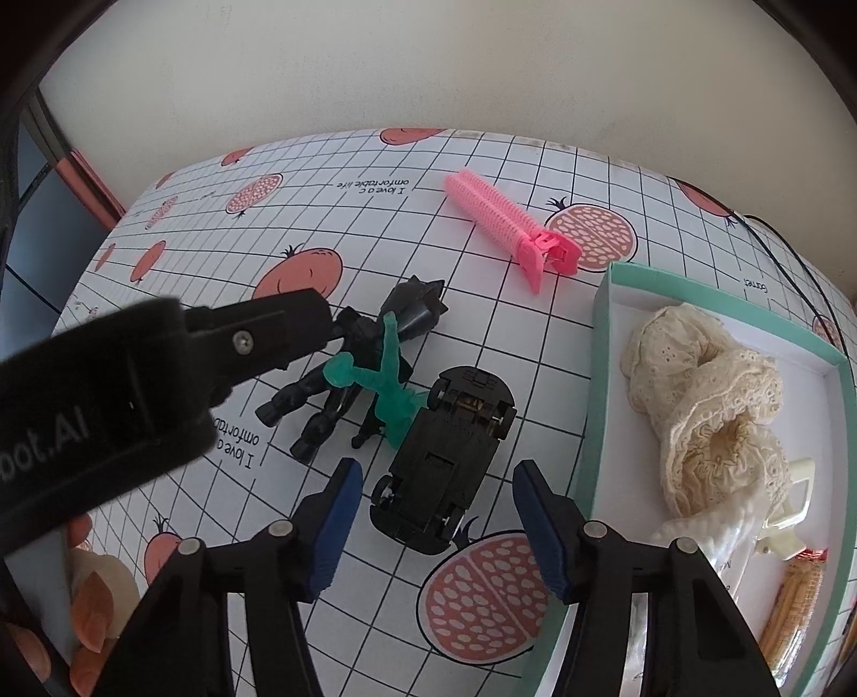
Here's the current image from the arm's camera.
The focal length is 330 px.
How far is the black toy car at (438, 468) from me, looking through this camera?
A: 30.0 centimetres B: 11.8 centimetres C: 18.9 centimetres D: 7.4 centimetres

B

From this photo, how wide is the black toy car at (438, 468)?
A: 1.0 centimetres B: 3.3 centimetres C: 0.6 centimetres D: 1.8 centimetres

B

